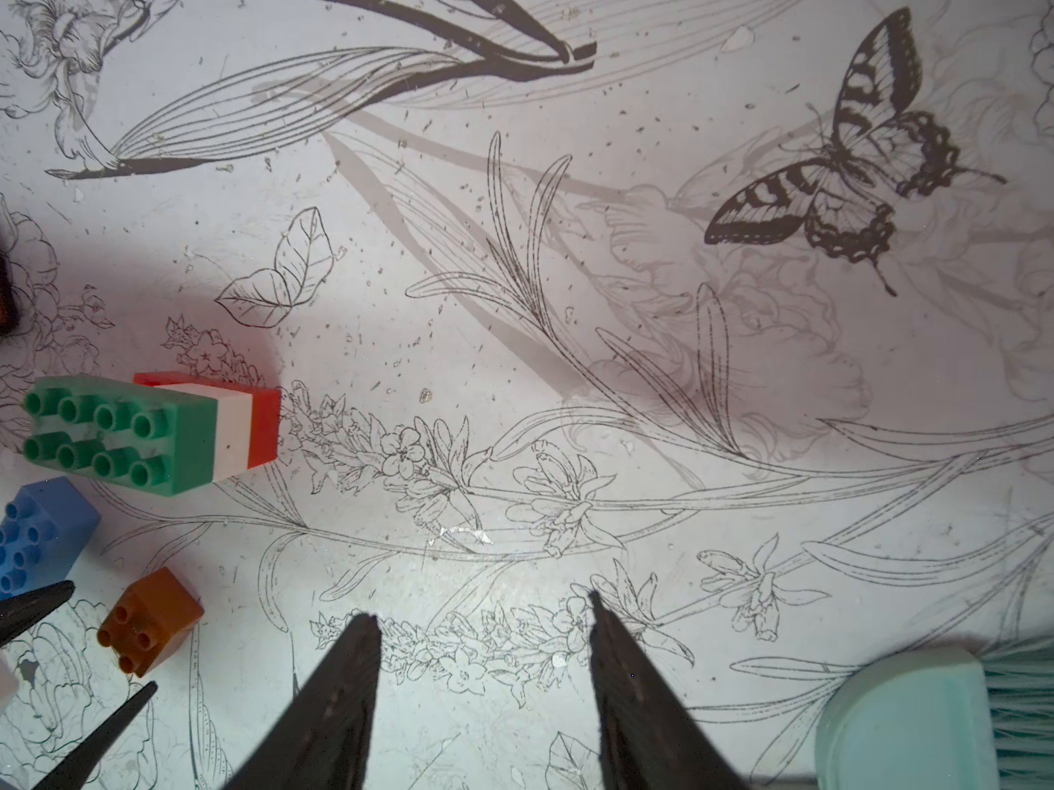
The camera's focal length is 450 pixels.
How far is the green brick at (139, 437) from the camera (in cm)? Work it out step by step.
Physical span ≈ 6.7 cm
Edge pixels: (32, 418), (214, 451)
Span in the image = √((214 - 32)² + (451 - 418)²) = 185 px
Depth = focal length × physical span / span in the image = 450 × 6.7 / 185 = 16.3 cm
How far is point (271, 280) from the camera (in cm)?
20.7
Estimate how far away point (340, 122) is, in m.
0.195
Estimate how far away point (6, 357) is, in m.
0.243
